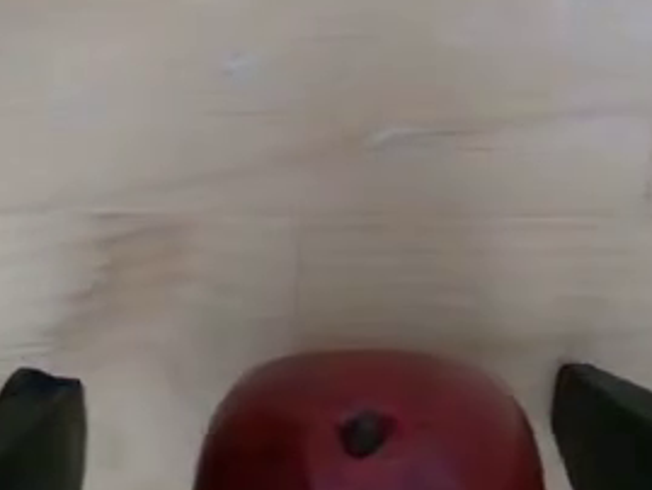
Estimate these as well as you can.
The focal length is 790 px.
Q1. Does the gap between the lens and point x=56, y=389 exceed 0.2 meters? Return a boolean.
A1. false

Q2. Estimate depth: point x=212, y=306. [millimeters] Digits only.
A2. 121

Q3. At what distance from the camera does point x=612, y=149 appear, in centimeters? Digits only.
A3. 10.8

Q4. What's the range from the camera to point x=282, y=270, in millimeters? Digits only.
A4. 118

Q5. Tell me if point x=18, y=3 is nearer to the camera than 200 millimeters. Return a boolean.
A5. true

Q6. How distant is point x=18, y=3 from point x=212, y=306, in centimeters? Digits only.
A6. 5.3

